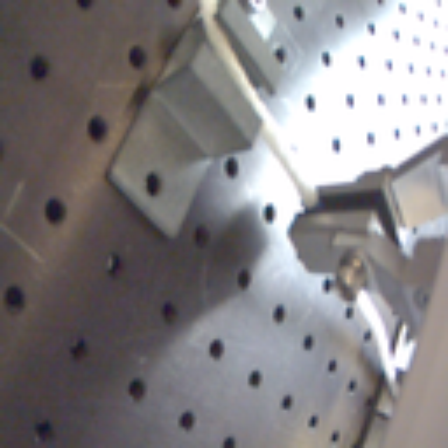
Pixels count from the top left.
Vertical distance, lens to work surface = 12 cm.
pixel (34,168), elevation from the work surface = 0 cm.
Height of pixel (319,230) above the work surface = 3 cm.
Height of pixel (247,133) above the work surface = 3 cm.
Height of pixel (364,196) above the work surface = 5 cm.
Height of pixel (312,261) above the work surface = 3 cm.
